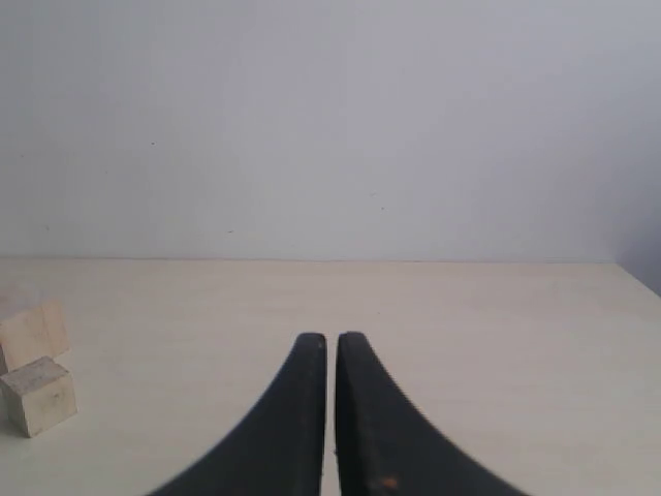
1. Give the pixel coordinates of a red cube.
I can't answer that: there isn't a red cube in the photo.
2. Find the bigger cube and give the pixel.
x=34, y=333
